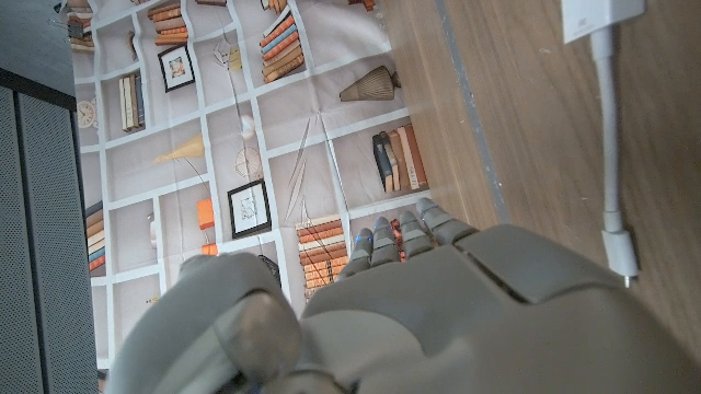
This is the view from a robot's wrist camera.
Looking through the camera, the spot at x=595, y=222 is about 14 centimetres away.
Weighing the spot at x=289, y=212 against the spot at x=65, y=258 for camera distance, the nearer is the spot at x=289, y=212.
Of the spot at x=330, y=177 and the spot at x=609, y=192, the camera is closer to the spot at x=609, y=192.
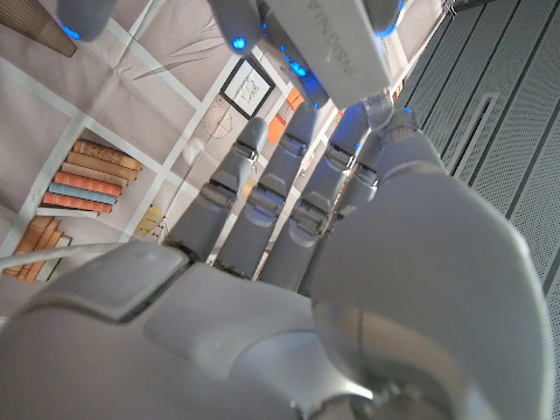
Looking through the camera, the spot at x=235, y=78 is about 59 centimetres away.
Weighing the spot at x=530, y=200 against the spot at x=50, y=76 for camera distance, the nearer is the spot at x=50, y=76.
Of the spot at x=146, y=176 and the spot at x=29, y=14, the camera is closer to the spot at x=29, y=14.
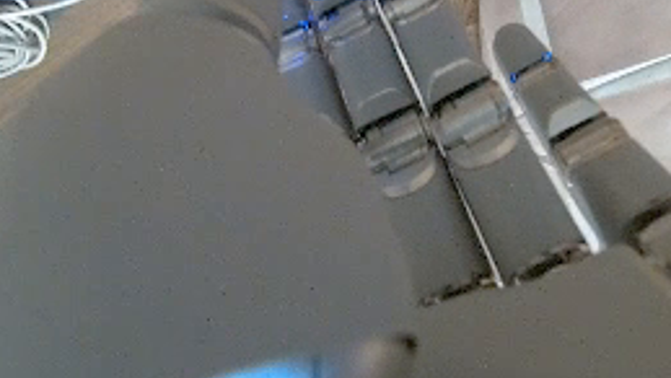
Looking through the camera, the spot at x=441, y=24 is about 13 centimetres away.
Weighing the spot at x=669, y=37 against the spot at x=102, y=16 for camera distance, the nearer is the spot at x=669, y=37.
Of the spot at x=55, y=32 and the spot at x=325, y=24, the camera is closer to the spot at x=325, y=24.
